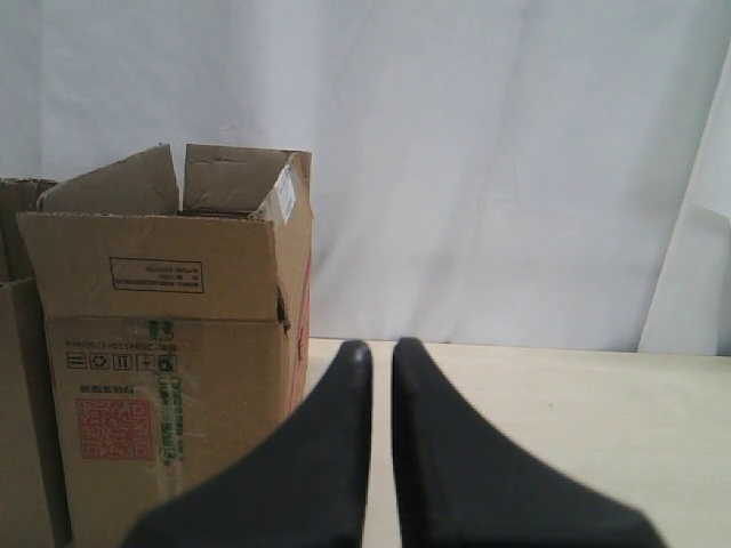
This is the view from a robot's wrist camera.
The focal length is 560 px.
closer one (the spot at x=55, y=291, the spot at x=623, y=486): the spot at x=55, y=291
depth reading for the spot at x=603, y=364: 66.6 cm
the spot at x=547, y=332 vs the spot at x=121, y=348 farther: the spot at x=547, y=332
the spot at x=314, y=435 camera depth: 7.9 cm
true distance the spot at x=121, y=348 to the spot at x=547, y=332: 50.9 cm
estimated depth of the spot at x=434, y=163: 63.9 cm
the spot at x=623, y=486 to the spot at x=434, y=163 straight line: 36.5 cm
